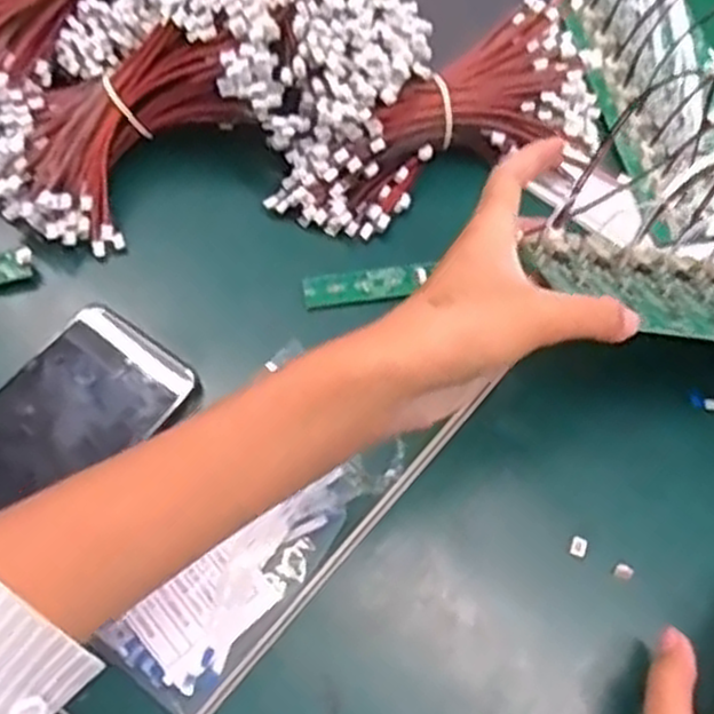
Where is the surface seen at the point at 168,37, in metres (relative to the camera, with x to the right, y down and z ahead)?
(-0.093, -0.159, 0.447)

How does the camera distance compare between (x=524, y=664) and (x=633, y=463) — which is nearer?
(x=524, y=664)

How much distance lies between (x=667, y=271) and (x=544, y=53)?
5.86 inches

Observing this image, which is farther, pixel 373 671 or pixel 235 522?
pixel 373 671

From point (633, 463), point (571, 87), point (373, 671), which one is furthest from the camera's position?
point (571, 87)

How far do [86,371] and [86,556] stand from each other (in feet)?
0.444

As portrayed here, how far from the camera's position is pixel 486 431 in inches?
16.73

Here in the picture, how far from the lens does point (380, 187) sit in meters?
0.470

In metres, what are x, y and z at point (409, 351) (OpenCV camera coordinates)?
(0.019, -0.002, 0.316)

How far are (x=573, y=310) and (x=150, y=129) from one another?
25.0cm

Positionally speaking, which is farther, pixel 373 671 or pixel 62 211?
pixel 62 211

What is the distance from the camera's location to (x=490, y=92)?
46.7 centimetres

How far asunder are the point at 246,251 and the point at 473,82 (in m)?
0.149

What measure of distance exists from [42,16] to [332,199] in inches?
6.91

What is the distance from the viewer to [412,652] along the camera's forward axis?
14.74 inches

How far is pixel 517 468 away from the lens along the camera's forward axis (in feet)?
1.371

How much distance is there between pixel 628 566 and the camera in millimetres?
394

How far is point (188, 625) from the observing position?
1.235ft

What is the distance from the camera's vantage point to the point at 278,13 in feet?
1.489

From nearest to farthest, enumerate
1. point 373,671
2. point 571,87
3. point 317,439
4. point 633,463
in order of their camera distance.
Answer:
1. point 317,439
2. point 373,671
3. point 633,463
4. point 571,87

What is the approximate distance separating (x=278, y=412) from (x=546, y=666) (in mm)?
169

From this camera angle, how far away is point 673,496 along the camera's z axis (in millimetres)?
414

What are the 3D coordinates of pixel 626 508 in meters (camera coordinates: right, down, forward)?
(0.127, 0.072, 0.411)
